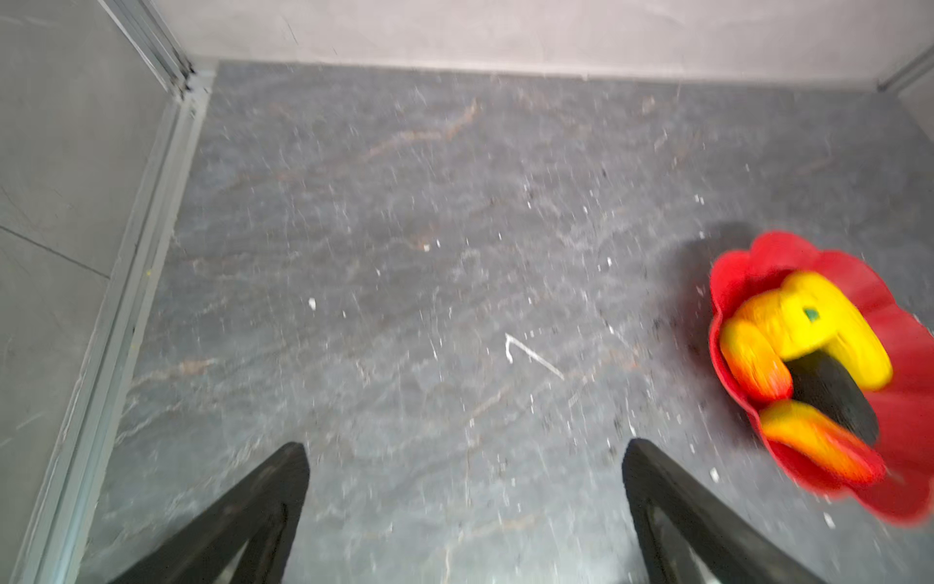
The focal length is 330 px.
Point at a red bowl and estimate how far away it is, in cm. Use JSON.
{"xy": [750, 272], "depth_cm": 36.8}
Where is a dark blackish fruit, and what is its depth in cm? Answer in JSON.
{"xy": [822, 382], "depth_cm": 31.4}
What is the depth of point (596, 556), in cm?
27.6
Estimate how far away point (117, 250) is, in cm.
35.0
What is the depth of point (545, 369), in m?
0.330
